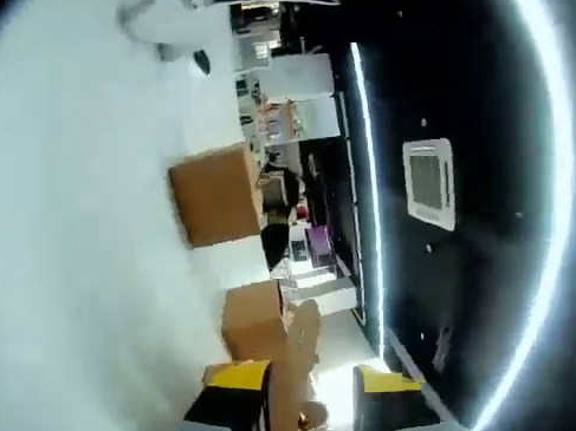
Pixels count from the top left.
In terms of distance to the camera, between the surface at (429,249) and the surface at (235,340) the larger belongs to the surface at (429,249).
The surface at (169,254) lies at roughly 20.8 cm from the camera.
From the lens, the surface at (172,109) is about 25.4 cm away.
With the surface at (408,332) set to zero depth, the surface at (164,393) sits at -342.5 cm.
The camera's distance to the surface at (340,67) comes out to 423.1 cm.
